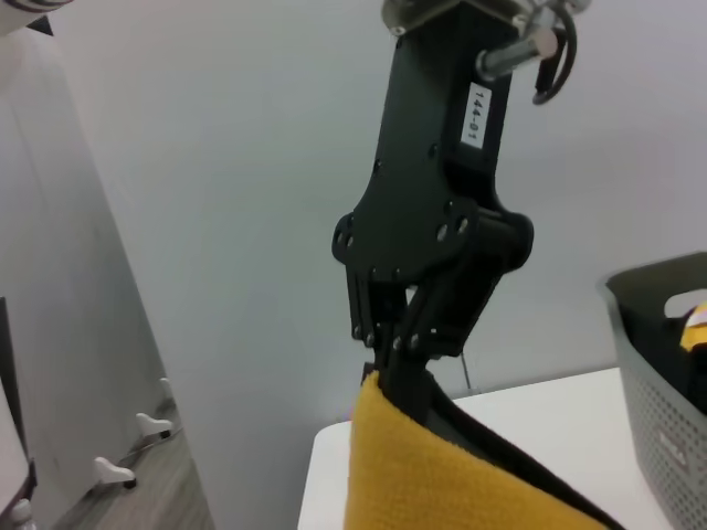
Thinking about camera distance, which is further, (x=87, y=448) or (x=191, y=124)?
(x=87, y=448)

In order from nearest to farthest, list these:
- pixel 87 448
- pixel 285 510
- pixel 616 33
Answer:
1. pixel 616 33
2. pixel 285 510
3. pixel 87 448

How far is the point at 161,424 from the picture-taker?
273.5 centimetres

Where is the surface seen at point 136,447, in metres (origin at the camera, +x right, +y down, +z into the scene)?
(-0.869, 0.702, 2.613)

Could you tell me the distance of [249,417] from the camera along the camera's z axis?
2.964 ft

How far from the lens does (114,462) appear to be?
249.7 centimetres

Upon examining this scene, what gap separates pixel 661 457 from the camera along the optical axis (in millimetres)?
533

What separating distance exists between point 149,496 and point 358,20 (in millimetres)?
1845

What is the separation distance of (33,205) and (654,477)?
89.67 inches

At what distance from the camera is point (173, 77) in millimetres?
812

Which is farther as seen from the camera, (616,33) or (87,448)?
(87,448)

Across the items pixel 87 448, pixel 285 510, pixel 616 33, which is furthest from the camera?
pixel 87 448

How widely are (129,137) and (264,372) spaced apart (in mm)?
344

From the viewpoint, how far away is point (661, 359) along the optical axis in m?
0.52

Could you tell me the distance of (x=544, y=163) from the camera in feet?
2.68

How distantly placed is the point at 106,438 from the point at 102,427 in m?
0.05

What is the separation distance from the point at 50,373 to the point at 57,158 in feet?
2.68

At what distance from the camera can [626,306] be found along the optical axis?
60.8cm

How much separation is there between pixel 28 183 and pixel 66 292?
0.40 metres

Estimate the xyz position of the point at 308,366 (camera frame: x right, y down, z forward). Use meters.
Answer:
(-0.069, 0.131, 0.884)

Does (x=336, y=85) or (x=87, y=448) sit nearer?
(x=336, y=85)

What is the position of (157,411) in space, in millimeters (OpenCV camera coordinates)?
(-886, 630, 2932)

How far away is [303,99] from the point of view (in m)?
0.81
